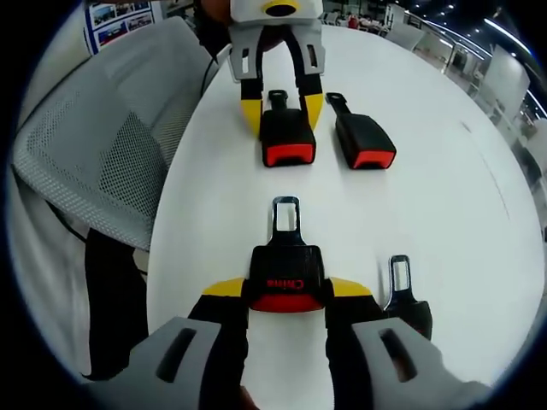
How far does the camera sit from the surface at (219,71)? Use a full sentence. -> From the lens, the surface at (219,71) is about 330 millimetres away.
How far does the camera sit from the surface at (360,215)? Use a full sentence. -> From the lens, the surface at (360,215) is about 157 millimetres away.
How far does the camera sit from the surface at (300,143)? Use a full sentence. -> From the lens, the surface at (300,143) is about 158 millimetres away.
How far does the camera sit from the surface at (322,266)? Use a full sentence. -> From the lens, the surface at (322,266) is about 119 millimetres away.
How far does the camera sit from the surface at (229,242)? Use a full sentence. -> From the lens, the surface at (229,242) is about 146 millimetres away.
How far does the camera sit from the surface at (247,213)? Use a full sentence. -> From the lens, the surface at (247,213) is about 159 millimetres away.
